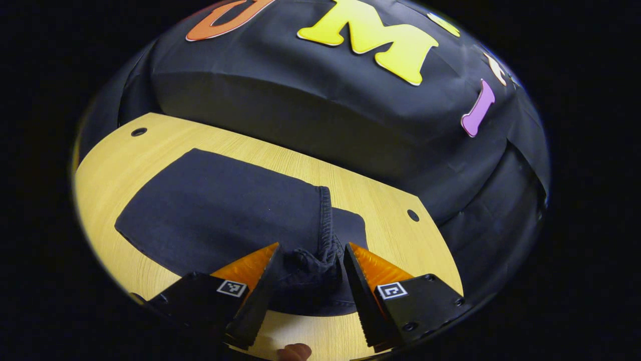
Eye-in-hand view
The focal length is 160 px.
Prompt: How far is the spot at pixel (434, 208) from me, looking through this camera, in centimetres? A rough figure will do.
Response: 55 centimetres.

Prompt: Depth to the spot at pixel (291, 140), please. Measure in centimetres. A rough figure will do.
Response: 42 centimetres.

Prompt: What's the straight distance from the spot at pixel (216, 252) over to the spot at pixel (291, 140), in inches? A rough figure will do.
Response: 14 inches.

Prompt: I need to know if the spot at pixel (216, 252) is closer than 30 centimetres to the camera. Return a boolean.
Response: True

